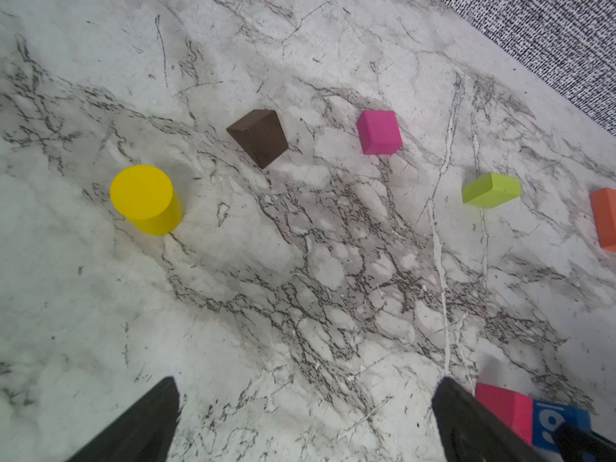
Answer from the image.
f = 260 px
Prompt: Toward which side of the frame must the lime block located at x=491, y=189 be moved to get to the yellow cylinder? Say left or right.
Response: Left

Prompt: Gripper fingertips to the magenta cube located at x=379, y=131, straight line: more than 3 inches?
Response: Yes

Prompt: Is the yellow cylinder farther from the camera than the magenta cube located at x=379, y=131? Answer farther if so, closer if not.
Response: Closer

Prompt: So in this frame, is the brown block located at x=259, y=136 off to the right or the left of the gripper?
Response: Left

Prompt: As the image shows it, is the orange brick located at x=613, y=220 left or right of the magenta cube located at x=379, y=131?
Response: Right

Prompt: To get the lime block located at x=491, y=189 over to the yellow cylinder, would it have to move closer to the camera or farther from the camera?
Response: Closer

